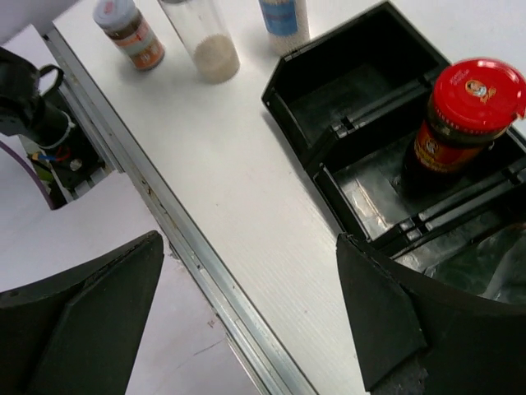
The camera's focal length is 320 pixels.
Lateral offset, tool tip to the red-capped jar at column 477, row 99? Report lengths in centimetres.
Maybe 17.0 centimetres to the right.
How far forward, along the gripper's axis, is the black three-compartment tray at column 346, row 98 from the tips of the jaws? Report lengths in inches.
Around 11.7 inches to go.
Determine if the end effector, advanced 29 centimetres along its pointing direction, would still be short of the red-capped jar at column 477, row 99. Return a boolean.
False
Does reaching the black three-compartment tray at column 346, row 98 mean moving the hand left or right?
Right, no doubt.
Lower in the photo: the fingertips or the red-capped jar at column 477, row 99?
In the photo, the fingertips appear lower than the red-capped jar at column 477, row 99.
